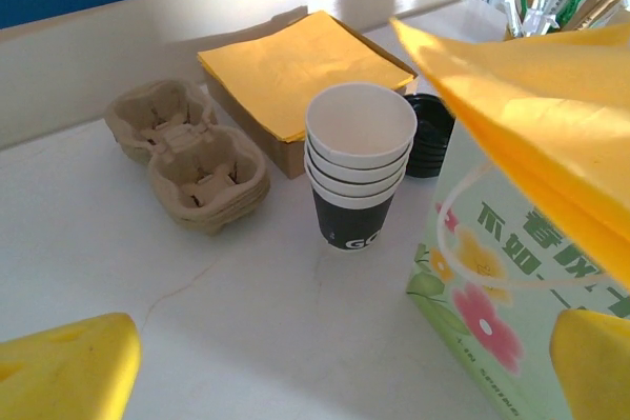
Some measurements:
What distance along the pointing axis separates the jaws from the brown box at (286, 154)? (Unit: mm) 352 millimeters
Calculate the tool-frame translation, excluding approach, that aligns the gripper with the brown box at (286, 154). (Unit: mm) Left: 60 millimeters / down: 100 millimeters
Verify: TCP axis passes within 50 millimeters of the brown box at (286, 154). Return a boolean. False
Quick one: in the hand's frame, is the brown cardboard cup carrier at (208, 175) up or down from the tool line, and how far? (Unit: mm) Down: 118 millimeters
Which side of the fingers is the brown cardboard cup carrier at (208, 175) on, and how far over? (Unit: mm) Left: 144 millimeters
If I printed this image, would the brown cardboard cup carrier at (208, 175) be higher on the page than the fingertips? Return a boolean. True
